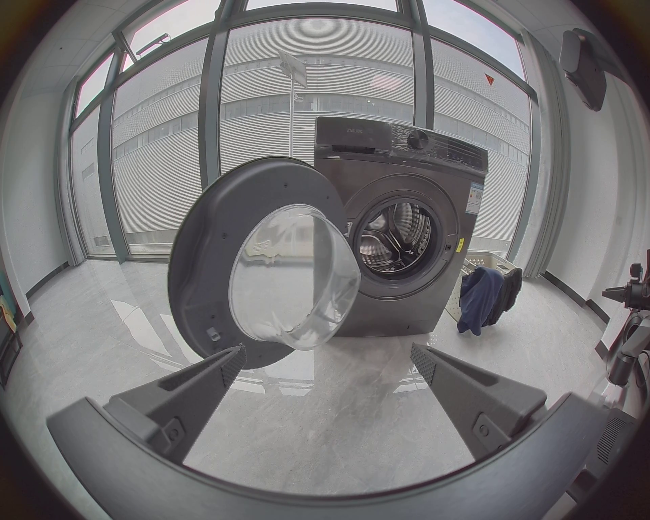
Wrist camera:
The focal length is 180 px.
Query: From the camera, how far is point (458, 283)? [mm] Number only.
Result: 807
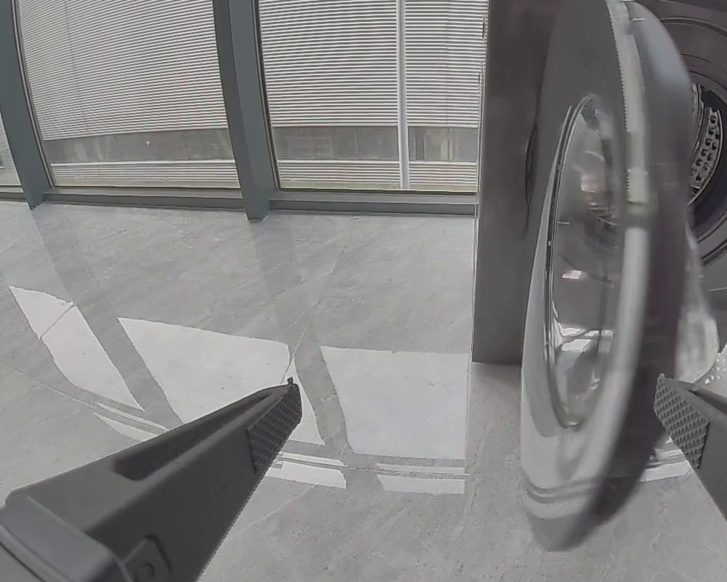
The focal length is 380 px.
Query: From the camera, how far is point (390, 154)? [mm] Number only.
Result: 1305
